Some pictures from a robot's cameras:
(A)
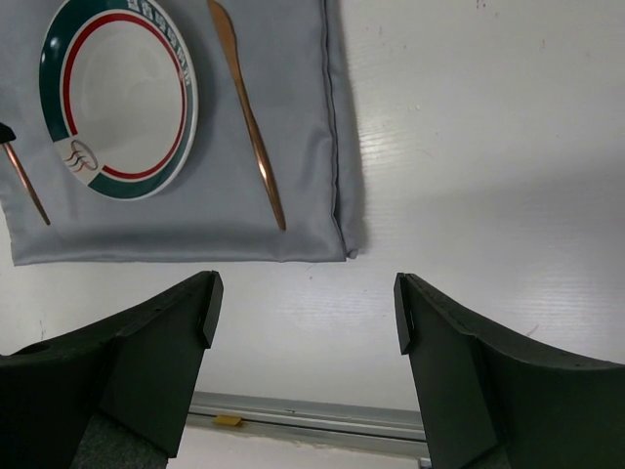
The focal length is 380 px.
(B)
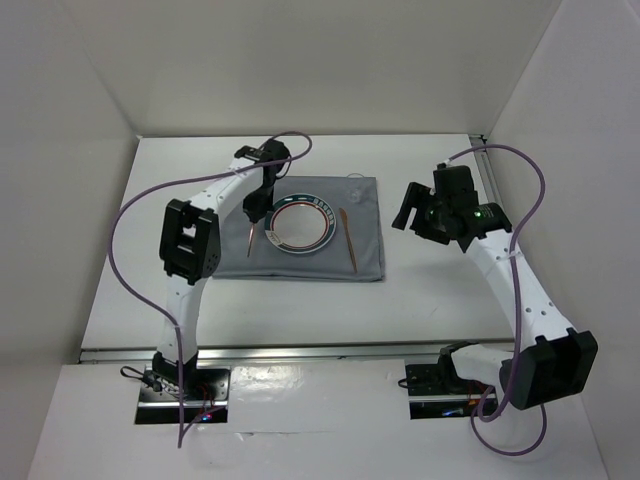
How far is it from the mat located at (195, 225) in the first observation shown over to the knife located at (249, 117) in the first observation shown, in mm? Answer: 123 millimetres.
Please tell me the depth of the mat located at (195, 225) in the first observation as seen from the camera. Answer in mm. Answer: 388 millimetres.
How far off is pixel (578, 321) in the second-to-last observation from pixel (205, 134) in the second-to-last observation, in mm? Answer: 354 millimetres.
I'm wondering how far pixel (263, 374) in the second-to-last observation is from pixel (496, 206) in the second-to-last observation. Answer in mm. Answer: 289 millimetres.
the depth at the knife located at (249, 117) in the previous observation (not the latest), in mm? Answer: 342 millimetres.
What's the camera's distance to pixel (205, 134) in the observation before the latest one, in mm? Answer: 362 millimetres.
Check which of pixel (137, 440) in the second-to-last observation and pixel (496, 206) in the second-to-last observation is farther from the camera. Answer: Pixel (496, 206) in the second-to-last observation.
